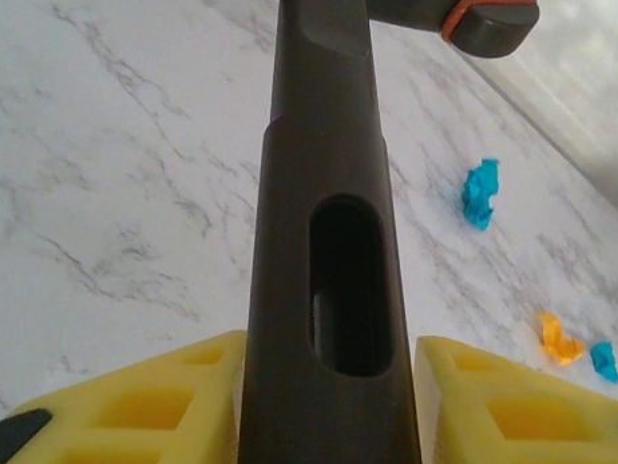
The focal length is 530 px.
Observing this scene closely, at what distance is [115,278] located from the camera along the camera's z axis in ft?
0.838

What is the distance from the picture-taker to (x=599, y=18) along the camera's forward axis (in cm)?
50.5

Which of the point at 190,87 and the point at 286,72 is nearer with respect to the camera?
the point at 286,72

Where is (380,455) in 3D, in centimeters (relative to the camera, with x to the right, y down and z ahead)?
(0.9, 2.7, 6.5)

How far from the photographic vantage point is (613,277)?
548 millimetres

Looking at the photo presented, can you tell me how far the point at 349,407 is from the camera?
0.218ft

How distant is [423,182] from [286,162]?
0.358 meters

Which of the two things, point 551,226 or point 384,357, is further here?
point 551,226

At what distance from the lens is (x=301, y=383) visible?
0.221 feet

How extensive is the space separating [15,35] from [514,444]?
31.1cm

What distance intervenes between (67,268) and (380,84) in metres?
0.308

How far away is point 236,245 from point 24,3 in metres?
0.179

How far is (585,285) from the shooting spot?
0.506 m

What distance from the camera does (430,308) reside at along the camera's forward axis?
14.52 inches

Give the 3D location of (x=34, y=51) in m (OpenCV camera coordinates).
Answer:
(-0.147, -0.097, 0.280)

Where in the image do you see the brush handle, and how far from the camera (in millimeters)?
[325,281], 87 millimeters

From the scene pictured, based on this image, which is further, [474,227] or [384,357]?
[474,227]

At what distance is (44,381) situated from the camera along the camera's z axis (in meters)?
0.222
